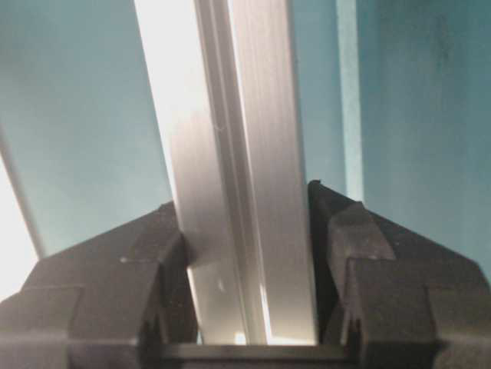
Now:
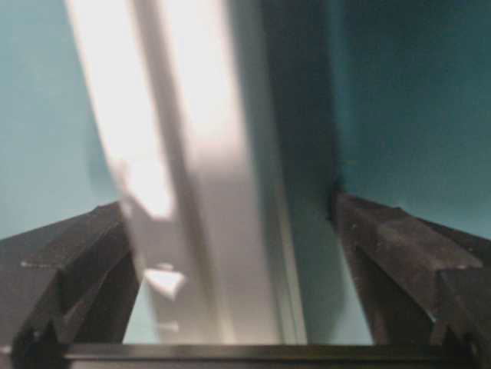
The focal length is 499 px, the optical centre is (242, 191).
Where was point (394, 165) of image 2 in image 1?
[462, 27]
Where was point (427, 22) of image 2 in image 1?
out of view
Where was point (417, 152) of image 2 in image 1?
[474, 20]
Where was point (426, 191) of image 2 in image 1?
[477, 41]
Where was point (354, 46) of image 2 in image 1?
out of view
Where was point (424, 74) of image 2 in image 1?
out of view
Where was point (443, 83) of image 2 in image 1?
out of view
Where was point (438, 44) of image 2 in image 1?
out of view
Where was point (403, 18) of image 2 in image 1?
out of view
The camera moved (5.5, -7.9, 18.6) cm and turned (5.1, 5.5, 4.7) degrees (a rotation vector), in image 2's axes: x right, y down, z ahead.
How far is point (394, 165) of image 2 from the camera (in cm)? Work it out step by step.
Same point in image 1: (462, 27)
Lens distortion: small
Corrected for the turn = (462, 27) rotated by (-5.1, -5.5, -4.7) degrees = (391, 65)
Parallax in y = 65 - 165 = -100 px
Pixels from centre = 65 - 191 = -126 px
Depth = (focal length · move down - pixels from centre · move ahead) / parallax = (499 · (-7.9) - (-126) · 18.6) / (-100) = (-3942.1 - (-2343.6)) / (-100) = -1598.5 / (-100) = 16.0 cm
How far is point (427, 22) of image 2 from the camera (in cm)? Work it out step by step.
Same point in image 1: out of view, so can't triangulate
Depth by eye ≈ 13.9 cm
